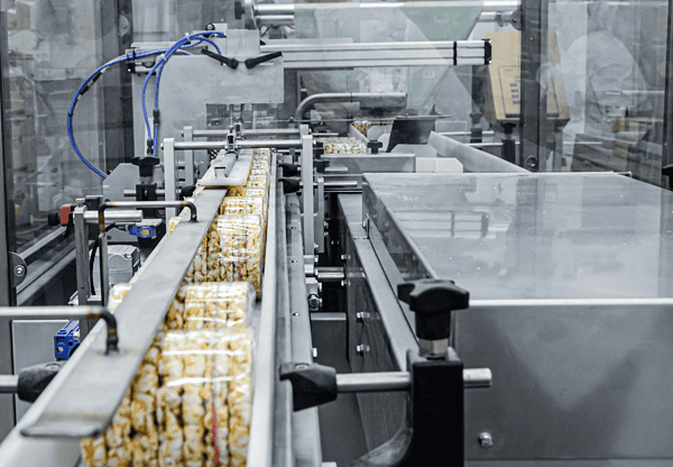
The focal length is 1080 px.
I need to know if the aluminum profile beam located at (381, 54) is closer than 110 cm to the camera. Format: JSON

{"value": false}

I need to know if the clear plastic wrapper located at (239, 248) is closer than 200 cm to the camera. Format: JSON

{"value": true}

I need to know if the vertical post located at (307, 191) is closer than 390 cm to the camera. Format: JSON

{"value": true}

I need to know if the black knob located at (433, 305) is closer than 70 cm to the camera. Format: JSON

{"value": false}

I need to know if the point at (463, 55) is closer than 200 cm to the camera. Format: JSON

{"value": false}

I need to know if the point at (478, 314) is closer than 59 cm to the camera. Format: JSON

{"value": false}

